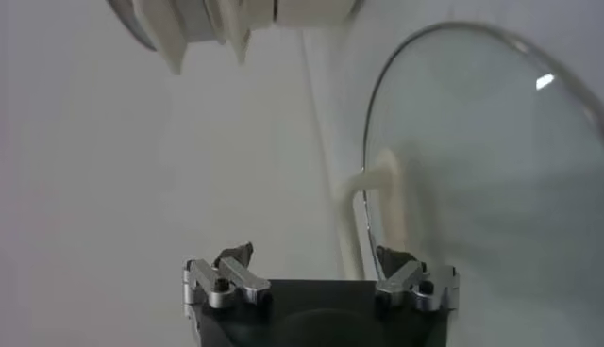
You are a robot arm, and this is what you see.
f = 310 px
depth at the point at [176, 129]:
0.60 metres
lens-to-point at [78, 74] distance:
0.60 metres
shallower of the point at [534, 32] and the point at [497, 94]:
the point at [534, 32]
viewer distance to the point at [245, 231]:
0.59 metres
